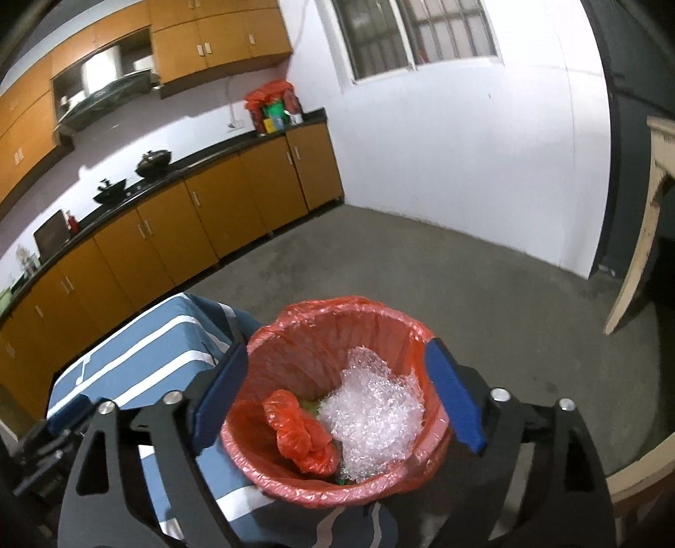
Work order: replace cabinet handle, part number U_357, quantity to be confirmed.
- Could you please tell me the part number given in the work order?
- The part number in the work order is U_357.
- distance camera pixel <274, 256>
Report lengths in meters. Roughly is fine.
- around 1.7 m
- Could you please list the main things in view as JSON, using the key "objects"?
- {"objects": ["robot gripper", "bin with a red plastic liner", "clear crinkled plastic", "crumpled red plastic bag", "blue and white striped cloth", "wooden cabinets", "dark countertop", "range hood", "dark pans", "window with bars", "white wall", "grey floor"]}
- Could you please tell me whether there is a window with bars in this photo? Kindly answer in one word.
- Yes
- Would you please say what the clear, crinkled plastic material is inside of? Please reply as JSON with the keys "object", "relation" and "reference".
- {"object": "clear crinkled plastic", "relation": "in", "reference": "red-lined bin"}
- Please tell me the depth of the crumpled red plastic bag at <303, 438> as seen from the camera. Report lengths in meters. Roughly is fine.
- around 0.3 m
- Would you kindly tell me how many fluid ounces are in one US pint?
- 16 fluid ounces
